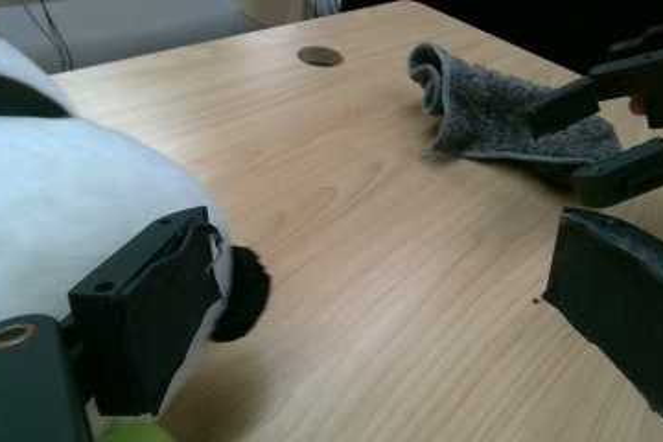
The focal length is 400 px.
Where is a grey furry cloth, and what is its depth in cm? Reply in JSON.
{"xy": [479, 96], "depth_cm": 30.5}
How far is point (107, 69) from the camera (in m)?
0.35
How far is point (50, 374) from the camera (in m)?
0.05
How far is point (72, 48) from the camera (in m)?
1.30
